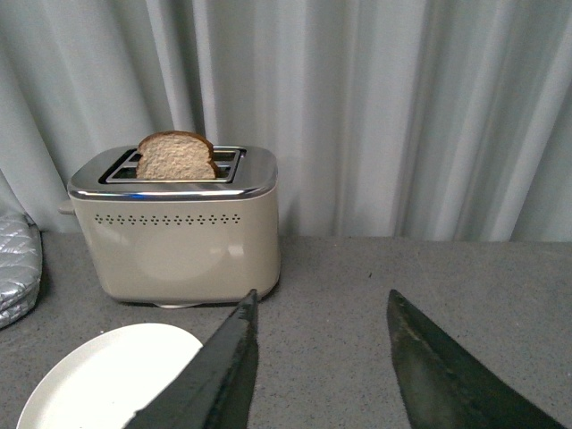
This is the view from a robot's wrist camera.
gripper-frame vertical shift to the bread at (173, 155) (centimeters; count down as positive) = 8.0
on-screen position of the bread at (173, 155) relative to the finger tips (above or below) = above
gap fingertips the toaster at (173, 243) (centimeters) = 35.3
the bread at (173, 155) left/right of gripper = left
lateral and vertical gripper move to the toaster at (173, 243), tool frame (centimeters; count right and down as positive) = (-14.3, 16.8)
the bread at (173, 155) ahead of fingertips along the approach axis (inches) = 13.2
